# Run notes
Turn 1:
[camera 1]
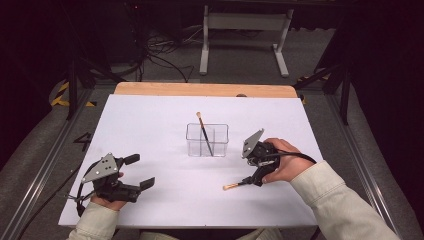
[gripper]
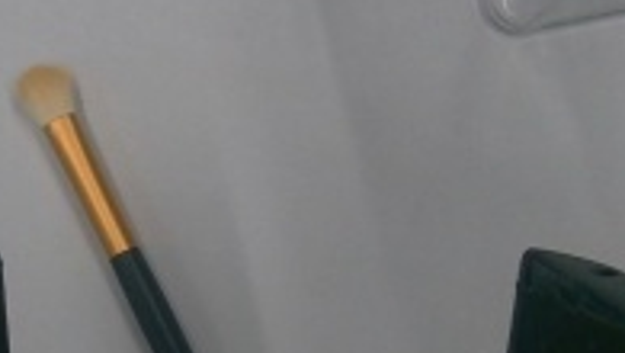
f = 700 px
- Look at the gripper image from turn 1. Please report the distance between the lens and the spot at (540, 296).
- 96 mm.
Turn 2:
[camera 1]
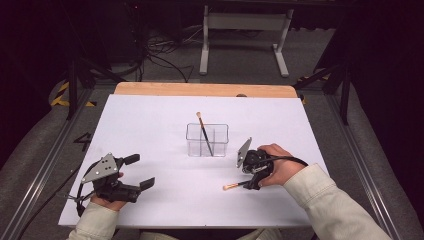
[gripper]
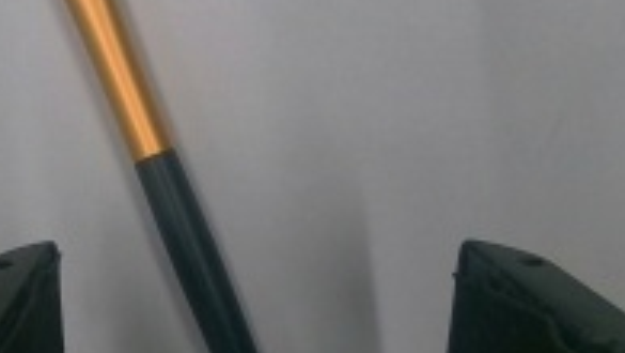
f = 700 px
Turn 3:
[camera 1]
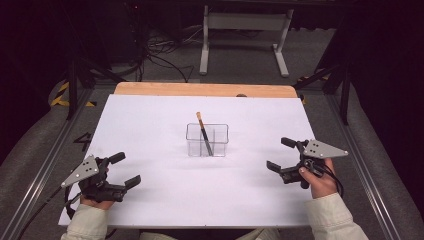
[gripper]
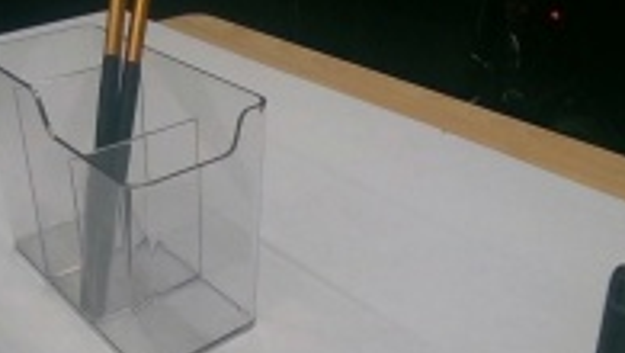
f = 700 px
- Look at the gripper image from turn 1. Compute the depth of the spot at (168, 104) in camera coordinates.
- 168 mm.
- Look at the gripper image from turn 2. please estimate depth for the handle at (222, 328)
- 118 mm.
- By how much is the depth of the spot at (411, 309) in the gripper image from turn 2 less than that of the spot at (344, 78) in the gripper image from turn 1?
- 48 mm.
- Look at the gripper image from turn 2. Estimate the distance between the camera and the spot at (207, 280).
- 118 mm.
